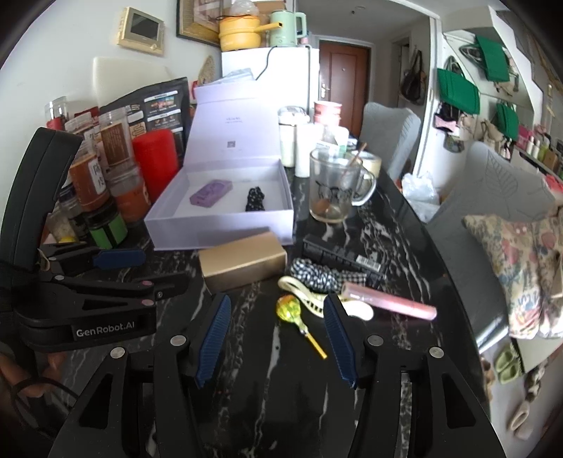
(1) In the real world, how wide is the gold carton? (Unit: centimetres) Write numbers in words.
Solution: Six centimetres.
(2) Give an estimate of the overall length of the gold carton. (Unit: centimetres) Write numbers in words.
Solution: Ten centimetres.
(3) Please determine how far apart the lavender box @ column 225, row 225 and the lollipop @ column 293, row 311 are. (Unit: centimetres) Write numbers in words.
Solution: Fifteen centimetres.
